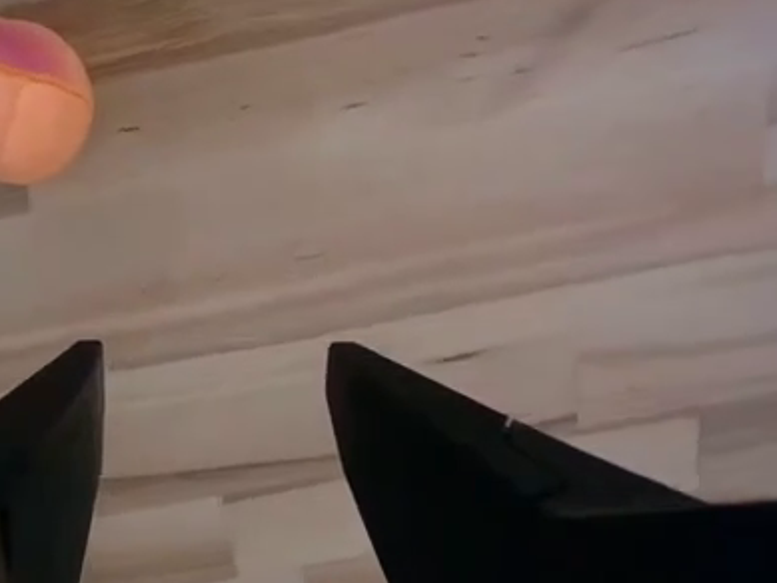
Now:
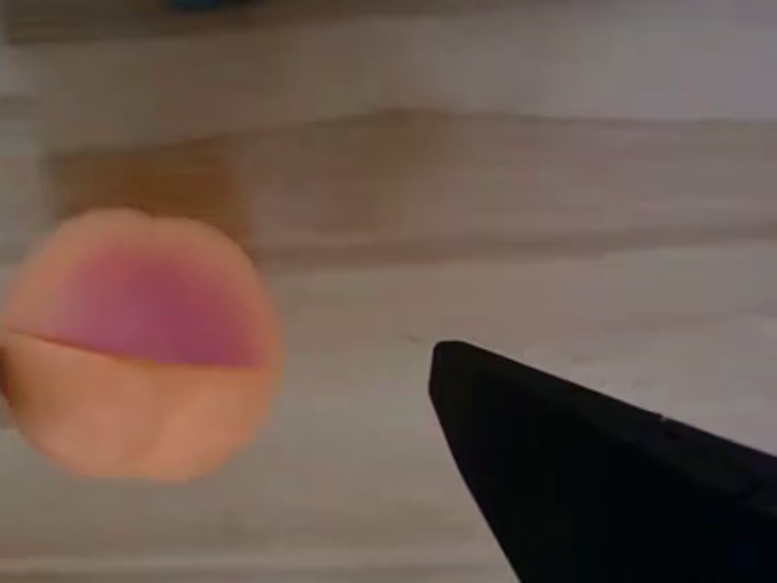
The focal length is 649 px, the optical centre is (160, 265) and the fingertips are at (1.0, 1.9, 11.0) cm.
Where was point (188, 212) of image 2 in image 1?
[81, 36]
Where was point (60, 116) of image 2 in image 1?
out of view
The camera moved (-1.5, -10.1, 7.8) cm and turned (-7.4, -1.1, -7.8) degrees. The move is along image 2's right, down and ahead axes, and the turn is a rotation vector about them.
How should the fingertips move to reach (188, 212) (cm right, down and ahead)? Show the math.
Same point in image 1: (81, 36)
Lens distortion: small
With the camera's turn undone = (81, 36) rotated by (7.4, 1.1, 7.8) degrees = (129, -71)
Shift in y = -71 - 212 = -283 px
Pixels from centre = -71 - 265 = -336 px
Depth = (focal length * move down - pixels from centre * move ahead) / shift = (649 * (-10.1) - (-336) * 7.8) / (-283) = (-6554.9 - (-2620.8)) / (-283) = -3934.1 / (-283) = 13.9 cm
Right of the camera = (x - centre x) * depth / focal length = (188 - 160) * 13.9 / 649 = 0.6 cm
Down from the camera = (y - centre y) * depth / focal length = (212 - 265) * 13.9 / 649 = -1.1 cm
Offset = (right, down, depth) - fingertips = (0.6, -1.1, 13.9) - (1.0, 1.9, 11.0) = (-0.4, -3.0, 2.9) cm
Between the fingers? no
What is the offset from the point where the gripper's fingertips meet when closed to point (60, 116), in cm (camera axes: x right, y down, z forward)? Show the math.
Same point in image 1: out of view, so can't triangulate
Estimated depth: about 13.0 cm
Right of the camera = (x - centre x) * depth / focal length = (60 - 160) * 13.0 / 649 = -2.0 cm
Down from the camera = (y - centre y) * depth / focal length = (116 - 265) * 13.0 / 649 = -3.0 cm
Offset = (right, down, depth) - fingertips = (-2.0, -3.0, 13.0) - (1.0, 1.9, 11.0) = (-3.0, -4.9, 2.0) cm
Between the fingers? no
